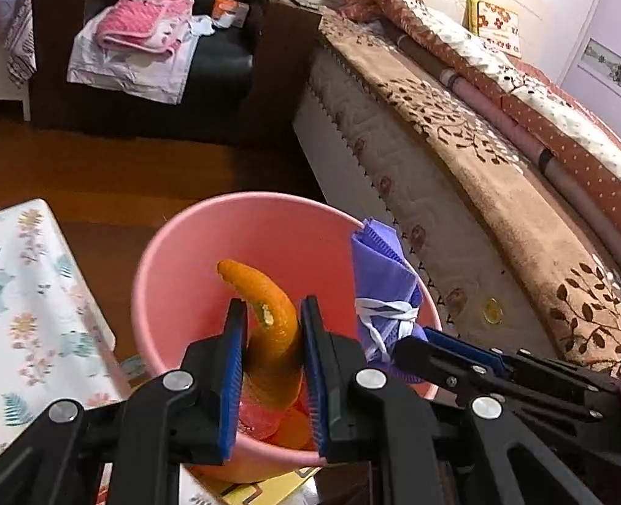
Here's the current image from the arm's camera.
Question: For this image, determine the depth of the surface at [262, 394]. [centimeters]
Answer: 11 centimeters

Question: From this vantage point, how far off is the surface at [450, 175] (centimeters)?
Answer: 61 centimeters

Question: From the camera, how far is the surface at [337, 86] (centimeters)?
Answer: 99 centimeters

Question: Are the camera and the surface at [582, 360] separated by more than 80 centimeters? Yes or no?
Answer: no

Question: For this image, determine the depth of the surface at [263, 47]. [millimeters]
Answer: 1010 millimeters

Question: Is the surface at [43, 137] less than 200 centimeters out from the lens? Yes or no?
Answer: yes

